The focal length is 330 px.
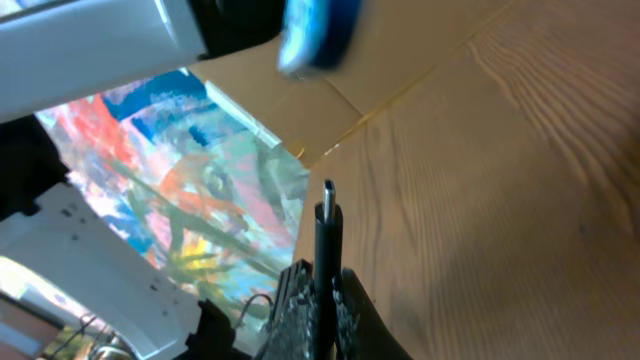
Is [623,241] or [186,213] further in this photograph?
[186,213]

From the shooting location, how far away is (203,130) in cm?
88.3

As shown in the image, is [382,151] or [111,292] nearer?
[111,292]

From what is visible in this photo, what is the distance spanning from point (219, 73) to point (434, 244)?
2.038ft

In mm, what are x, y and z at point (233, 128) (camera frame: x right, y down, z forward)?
(-224, -135, 869)

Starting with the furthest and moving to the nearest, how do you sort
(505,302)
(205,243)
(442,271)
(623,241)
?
(205,243) → (442,271) → (505,302) → (623,241)

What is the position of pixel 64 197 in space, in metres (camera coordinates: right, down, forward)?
(-0.221, 0.016, 0.281)

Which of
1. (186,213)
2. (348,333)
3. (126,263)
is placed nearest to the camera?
(348,333)

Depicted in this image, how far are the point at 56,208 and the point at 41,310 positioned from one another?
159.8 centimetres

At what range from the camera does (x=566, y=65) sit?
0.399m

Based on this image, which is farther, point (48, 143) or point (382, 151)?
point (382, 151)

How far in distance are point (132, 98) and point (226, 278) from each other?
0.736 m

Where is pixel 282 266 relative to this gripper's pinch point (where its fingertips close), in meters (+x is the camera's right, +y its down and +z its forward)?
(-0.124, 0.280, 1.072)

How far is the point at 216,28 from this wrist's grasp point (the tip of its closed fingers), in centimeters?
18.2

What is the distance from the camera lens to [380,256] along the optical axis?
44.4 cm

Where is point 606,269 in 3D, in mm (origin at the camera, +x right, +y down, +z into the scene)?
(218, 68, 242)

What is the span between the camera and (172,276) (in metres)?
1.295

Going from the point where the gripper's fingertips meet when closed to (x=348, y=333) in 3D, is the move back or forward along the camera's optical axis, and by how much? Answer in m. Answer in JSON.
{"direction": "back", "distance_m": 0.027}

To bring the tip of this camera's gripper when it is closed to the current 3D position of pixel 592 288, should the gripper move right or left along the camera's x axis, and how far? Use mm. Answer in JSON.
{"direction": "right", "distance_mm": 207}

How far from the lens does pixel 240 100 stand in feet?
2.619

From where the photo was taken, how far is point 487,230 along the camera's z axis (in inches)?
13.40

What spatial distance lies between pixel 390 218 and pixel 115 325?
0.355 metres

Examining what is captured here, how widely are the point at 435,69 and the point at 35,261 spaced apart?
0.692m

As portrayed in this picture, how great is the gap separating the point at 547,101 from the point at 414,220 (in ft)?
0.705

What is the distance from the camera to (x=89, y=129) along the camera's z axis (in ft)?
3.035

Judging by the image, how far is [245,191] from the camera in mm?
994

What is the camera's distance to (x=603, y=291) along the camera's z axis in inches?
9.22
